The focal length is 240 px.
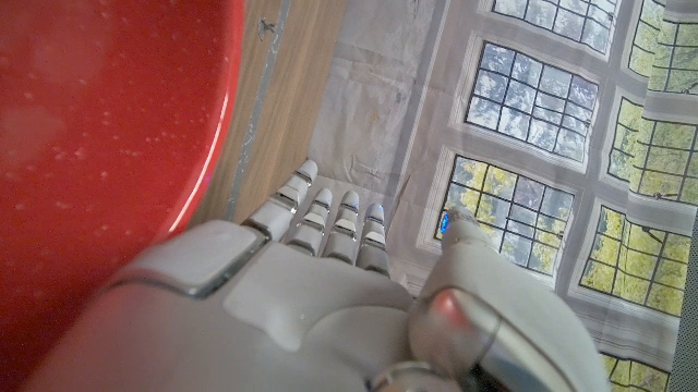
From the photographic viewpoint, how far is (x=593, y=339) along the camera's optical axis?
51.9 cm

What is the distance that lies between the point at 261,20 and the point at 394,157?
0.33 m

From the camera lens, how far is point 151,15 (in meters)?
0.08

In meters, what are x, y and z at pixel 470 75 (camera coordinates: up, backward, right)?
(0.245, -0.497, 0.240)

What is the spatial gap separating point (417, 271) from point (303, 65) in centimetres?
38.7

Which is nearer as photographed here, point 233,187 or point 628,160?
point 233,187

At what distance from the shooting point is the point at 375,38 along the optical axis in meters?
0.51

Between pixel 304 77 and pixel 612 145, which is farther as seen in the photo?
pixel 612 145

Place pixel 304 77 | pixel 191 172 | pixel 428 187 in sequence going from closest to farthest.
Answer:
pixel 191 172 → pixel 304 77 → pixel 428 187

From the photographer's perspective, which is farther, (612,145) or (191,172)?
(612,145)

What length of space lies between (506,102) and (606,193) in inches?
11.22

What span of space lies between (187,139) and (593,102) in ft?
2.43

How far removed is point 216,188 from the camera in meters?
0.20

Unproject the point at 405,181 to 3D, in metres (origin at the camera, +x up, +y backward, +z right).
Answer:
(0.043, -0.486, 0.104)

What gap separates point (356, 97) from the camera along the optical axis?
50.1 cm

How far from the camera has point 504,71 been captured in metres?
0.50

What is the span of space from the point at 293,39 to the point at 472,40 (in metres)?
0.41

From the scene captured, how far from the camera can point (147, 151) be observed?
8.4cm

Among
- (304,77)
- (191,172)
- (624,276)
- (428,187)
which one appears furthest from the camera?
(624,276)

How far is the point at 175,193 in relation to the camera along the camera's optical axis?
82 millimetres

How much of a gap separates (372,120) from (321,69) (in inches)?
5.18

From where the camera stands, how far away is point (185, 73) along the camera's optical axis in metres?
0.09

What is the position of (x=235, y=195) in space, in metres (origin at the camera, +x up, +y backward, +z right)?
(0.008, -0.233, -0.114)
